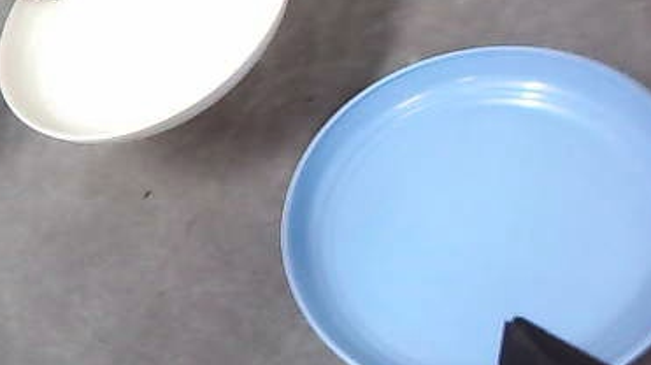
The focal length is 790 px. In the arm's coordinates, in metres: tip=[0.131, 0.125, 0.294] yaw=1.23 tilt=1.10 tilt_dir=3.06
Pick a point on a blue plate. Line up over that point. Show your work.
Blue plate: pixel (499, 221)
Spot straight below the gripper: below the image
Gap right in the image ≈ 0.037 m
Gap up in the image ≈ 0.170 m
Image right, in the arm's axes = (cos(yaw), sin(yaw)) = (cos(1.23), sin(1.23)) = (0.334, 0.942)
Image up, in the arm's axes = (-sin(yaw), cos(yaw)) = (-0.942, 0.334)
Move = gap right × image right + gap up × image up = 0.037 × (0.334, 0.942) + 0.170 × (-0.942, 0.334) = (-0.148, 0.092) m
New position = tip + move = (0.131, 0.125) + (-0.148, 0.092) = (-0.017, 0.217) m
Distance to move = √((-0.148)² + 0.092²) = 0.174 m
Already lined up (within 0.02 m)? 0.174 ≥ 0.02, so no
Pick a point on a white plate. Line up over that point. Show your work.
White plate: pixel (148, 6)
Spot straight below the gripper: below the image
Gap right in the image ≈ -0.132 m
Gap up in the image ≈ 0.331 m
Image right, in the arm's axes = (cos(yaw), sin(yaw)) = (cos(1.23), sin(1.23)) = (0.334, 0.942)
Image up, in the arm's axes = (-sin(yaw), cos(yaw)) = (-0.942, 0.334)
Move = gap right × image right + gap up × image up = -0.132 × (0.334, 0.942) + 0.331 × (-0.942, 0.334) = (-0.356, -0.014) m
New position = tip + move = (0.131, 0.125) + (-0.356, -0.014) = (-0.225, 0.111) m
Distance to move = √((-0.356)² + (-0.014)²) = 0.356 m
Already lined up (within 0.02 m)? 0.356 ≥ 0.02, so no
